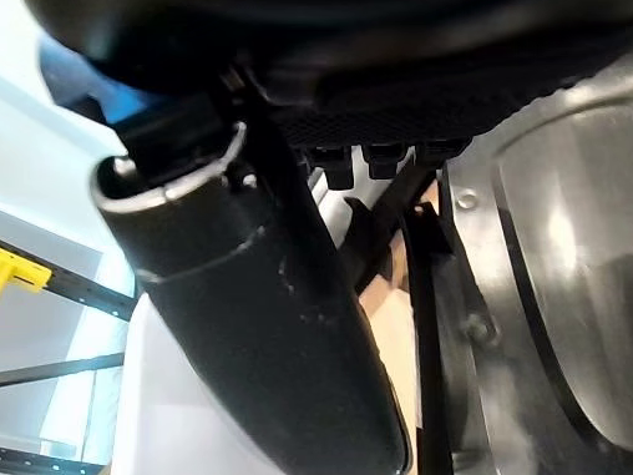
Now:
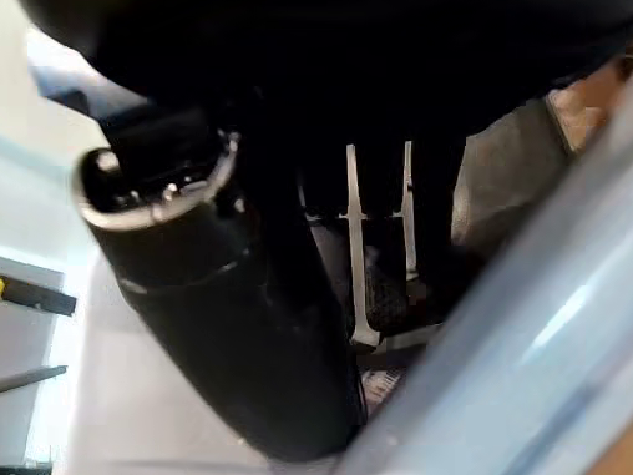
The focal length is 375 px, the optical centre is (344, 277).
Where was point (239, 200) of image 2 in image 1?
on the gripper
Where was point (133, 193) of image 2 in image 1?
on the gripper
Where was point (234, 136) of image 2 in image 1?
on the gripper
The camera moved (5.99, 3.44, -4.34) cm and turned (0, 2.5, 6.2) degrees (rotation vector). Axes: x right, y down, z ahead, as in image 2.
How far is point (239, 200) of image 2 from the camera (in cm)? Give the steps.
Match in image 1: it moves with the camera, so can't triangulate
Depth: about 5.8 cm
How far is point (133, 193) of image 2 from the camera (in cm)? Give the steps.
Match in image 1: it moves with the camera, so can't triangulate
Depth: about 5.0 cm
